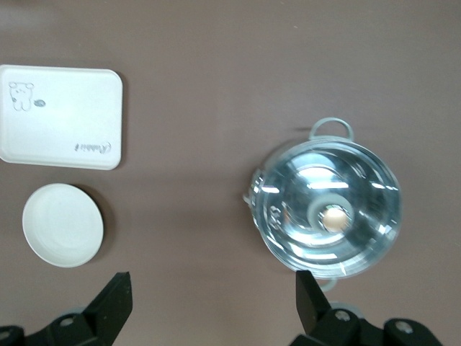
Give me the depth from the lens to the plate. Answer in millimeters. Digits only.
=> 662
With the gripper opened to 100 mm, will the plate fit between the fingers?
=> No
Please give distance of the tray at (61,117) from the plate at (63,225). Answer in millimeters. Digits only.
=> 255
